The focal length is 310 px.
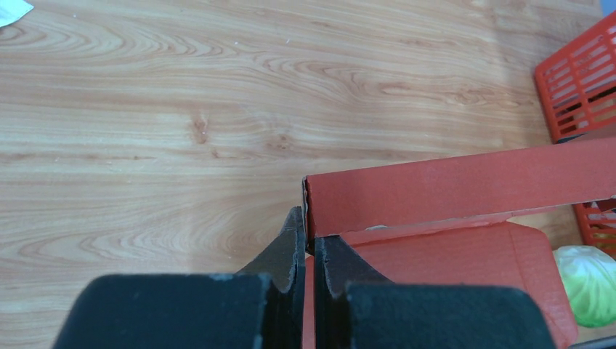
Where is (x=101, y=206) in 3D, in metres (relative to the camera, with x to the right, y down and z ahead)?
(-0.199, 0.027, 0.292)

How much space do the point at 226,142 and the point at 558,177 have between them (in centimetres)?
29.7

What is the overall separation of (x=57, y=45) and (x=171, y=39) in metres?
0.106

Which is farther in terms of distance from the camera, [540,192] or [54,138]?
[54,138]

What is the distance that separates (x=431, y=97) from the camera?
0.450 meters

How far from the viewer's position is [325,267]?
0.265 feet

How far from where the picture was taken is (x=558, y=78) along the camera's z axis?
1.601ft

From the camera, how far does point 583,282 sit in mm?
376

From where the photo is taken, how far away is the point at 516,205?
107 millimetres

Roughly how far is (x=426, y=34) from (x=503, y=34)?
16.7 centimetres

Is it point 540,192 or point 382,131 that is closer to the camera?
point 540,192

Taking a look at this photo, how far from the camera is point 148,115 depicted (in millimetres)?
322

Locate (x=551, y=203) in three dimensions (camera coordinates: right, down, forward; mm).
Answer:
(82, 9, 107)

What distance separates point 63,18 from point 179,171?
0.636ft

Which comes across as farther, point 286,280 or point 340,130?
point 340,130

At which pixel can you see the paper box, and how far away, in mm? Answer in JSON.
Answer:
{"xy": [465, 189], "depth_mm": 110}

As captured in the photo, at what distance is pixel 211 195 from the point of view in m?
0.326

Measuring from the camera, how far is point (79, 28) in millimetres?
318
